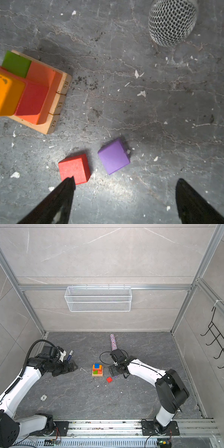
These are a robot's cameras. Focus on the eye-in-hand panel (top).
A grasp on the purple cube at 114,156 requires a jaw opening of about 3 centimeters.
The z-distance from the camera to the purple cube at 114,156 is 15 centimeters.
